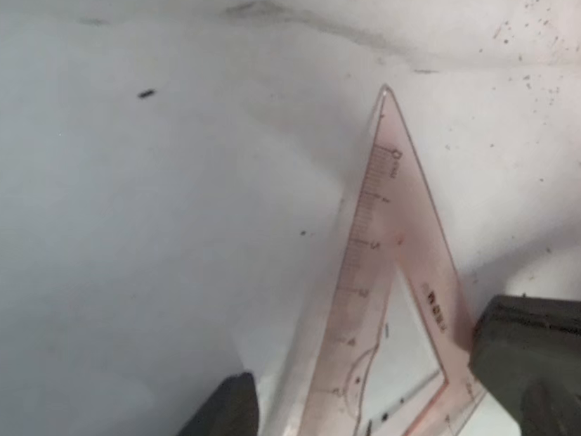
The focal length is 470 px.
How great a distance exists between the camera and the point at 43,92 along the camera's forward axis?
0.08 meters

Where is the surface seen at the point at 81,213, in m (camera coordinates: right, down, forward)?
(-0.033, -0.002, 0.089)

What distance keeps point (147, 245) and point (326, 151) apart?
0.121 ft

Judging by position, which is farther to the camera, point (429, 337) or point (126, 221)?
point (429, 337)

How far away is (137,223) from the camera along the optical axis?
0.303ft

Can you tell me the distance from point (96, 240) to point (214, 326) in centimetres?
2.7

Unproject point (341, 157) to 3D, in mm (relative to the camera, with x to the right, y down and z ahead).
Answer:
(11, -12, 102)

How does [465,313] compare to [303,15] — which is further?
[465,313]

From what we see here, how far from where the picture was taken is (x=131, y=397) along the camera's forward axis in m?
0.10

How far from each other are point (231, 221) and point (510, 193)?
0.242 ft

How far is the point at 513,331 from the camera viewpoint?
11.4 centimetres

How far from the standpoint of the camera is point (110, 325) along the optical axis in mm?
95

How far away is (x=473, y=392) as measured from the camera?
0.438ft

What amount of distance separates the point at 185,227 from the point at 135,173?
0.042ft

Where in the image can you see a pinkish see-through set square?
(381, 305)

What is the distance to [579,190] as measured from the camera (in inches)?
5.07

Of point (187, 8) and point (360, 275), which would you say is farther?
point (360, 275)

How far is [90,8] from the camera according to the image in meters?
0.08
